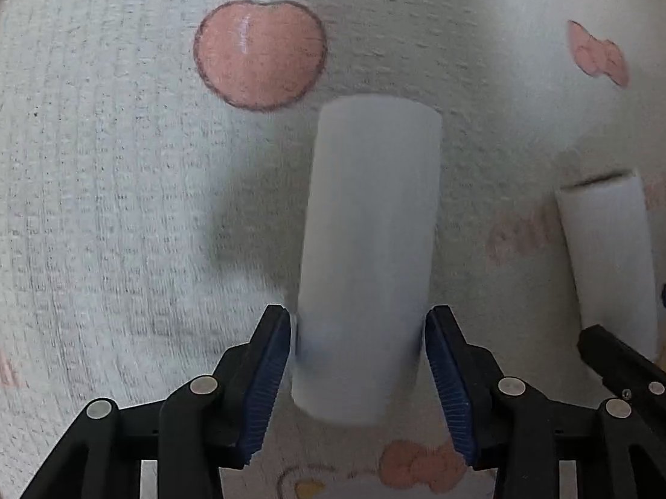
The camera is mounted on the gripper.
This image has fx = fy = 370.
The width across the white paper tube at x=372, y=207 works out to 1.5in.
